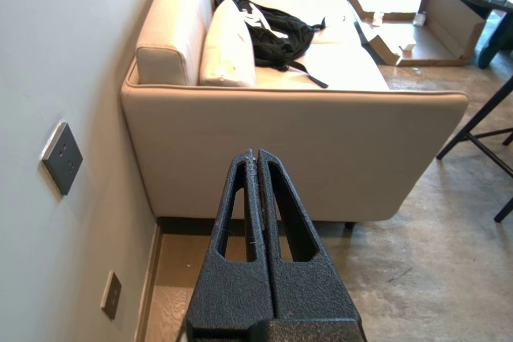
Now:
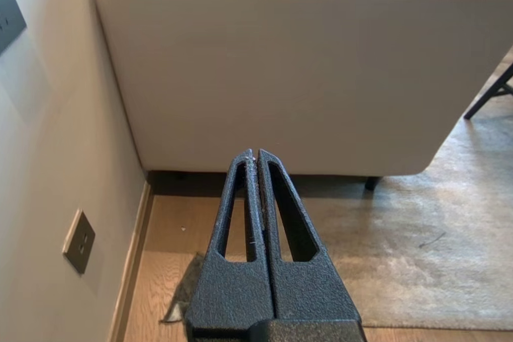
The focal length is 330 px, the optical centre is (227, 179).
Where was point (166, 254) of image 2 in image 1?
[174, 288]
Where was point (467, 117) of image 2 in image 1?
[439, 158]
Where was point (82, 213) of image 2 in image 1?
[113, 273]
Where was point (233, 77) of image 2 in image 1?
[230, 154]
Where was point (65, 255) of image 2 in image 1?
[102, 309]
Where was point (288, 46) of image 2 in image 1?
[273, 135]
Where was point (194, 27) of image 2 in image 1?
[199, 122]
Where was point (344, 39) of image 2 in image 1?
[318, 130]
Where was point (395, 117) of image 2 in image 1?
[364, 181]
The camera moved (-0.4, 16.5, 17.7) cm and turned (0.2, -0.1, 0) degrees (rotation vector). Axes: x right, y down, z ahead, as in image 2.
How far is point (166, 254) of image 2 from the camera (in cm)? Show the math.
Same point in image 1: (174, 288)
Lens distortion: small
With the camera's turn undone = (174, 288) rotated by (-0.2, 0.1, 0) degrees = (175, 289)
Parallax in y = 289 − 254 = 35 px
Pixels from centre = 289 − 179 = 110 px
Depth = (focal length × move down − pixels from centre × move ahead) ÷ parallax = (330 × 16.5 − 110 × 17.7) ÷ 35 = (5445 − 1947) ÷ 35 = 3498 ÷ 35 = 99.9 cm
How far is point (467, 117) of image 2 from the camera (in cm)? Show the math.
Same point in image 1: (439, 158)
Lens distortion: small
With the camera's turn undone = (439, 158) rotated by (-0.2, 0.1, 0) degrees = (440, 159)
Parallax in y = 159 − 117 = 42 px
Pixels from centre = 159 − 179 = -20 px
Depth = (focal length × move down − pixels from centre × move ahead) ÷ parallax = (330 × 16.5 − (-20) × 17.7) ÷ 42 = (5445 − (-354)) ÷ 42 = 5799 ÷ 42 = 138.1 cm
